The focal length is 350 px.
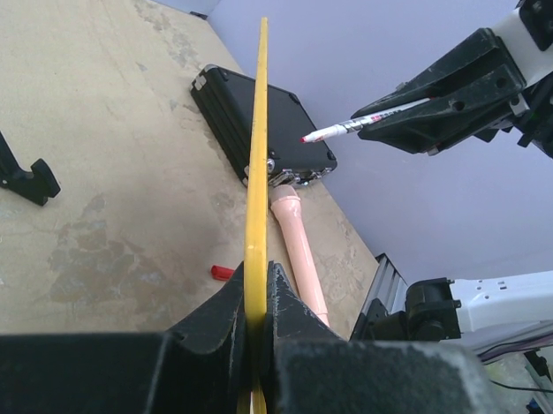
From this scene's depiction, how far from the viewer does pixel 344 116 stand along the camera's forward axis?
0.78 m

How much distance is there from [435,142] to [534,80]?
85mm

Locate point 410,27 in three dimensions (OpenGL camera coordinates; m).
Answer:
(0.267, 0.357, -0.681)

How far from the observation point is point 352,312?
0.58 meters

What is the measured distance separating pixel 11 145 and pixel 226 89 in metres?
0.32

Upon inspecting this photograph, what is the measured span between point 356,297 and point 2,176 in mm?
540

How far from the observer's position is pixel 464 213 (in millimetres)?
721

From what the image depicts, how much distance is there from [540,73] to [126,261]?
388mm

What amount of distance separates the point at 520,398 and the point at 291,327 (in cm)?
104.8

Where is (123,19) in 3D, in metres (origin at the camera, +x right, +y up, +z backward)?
(-0.244, 0.298, -0.551)

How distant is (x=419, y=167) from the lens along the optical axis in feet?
2.42

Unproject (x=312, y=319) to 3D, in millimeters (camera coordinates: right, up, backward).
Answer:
(9, -28, -84)

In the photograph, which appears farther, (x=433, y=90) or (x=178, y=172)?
(x=178, y=172)

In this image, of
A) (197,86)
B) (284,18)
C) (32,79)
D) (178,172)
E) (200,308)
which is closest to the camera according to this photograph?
(200,308)

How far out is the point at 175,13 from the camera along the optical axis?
28.05 inches

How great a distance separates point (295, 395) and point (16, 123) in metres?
0.39

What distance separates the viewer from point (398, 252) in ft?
2.63

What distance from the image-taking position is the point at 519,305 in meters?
0.45

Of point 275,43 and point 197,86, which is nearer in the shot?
point 197,86

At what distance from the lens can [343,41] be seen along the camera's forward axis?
742 mm

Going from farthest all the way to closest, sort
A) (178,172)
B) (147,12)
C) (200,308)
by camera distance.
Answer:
(147,12) → (178,172) → (200,308)

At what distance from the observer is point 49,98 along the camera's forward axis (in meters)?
0.36
